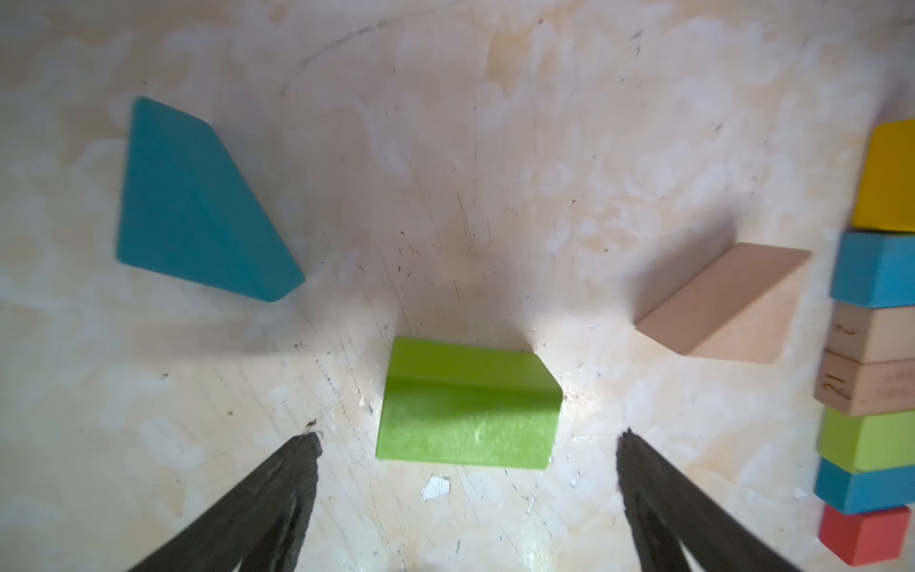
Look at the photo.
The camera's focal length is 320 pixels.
[INFO] approach-axis distance from the jaw tips to the green brick seen at x=472, y=406: 0.6 in
